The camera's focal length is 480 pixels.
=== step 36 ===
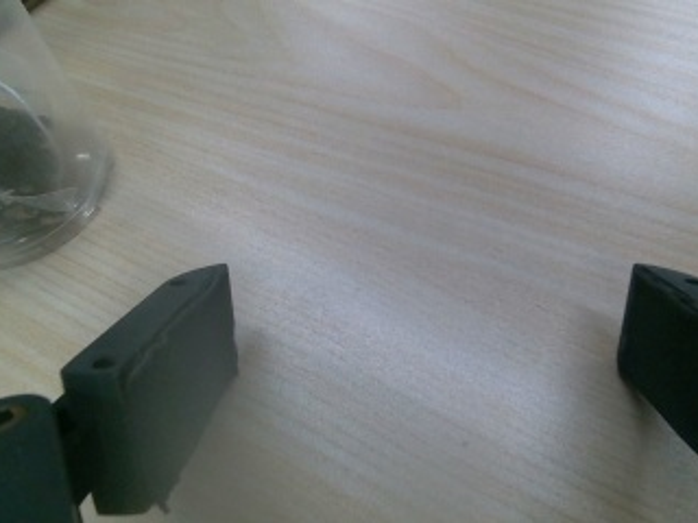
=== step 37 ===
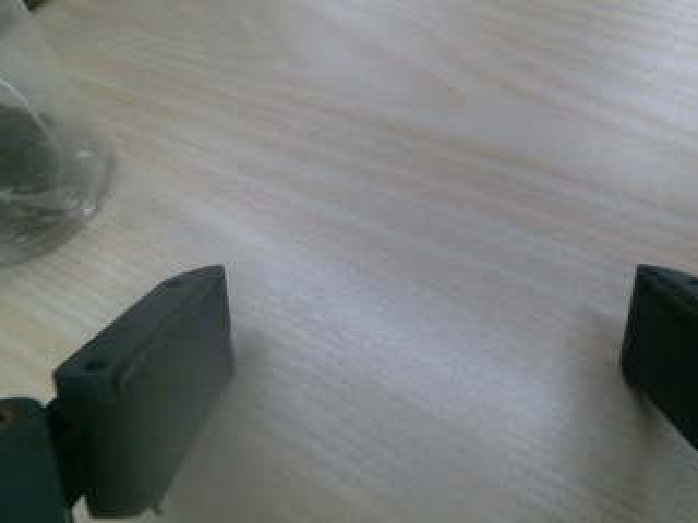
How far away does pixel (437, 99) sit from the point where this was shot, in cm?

14.7 centimeters

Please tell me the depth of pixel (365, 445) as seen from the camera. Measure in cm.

10.2 centimeters

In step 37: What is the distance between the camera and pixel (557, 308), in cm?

11.2 centimeters

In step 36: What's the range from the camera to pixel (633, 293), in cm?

8.3 centimeters

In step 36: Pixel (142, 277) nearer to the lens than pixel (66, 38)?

yes

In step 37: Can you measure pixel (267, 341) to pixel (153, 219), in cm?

5.0 centimeters

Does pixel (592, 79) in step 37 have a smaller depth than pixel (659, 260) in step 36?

no

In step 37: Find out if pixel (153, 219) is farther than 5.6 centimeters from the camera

yes

